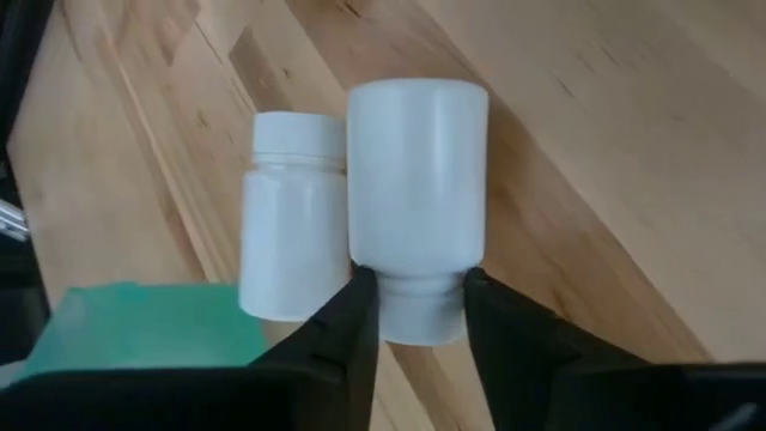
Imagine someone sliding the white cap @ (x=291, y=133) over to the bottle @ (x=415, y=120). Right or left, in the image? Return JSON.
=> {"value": "right"}
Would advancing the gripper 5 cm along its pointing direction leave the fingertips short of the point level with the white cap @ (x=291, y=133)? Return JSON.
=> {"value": false}
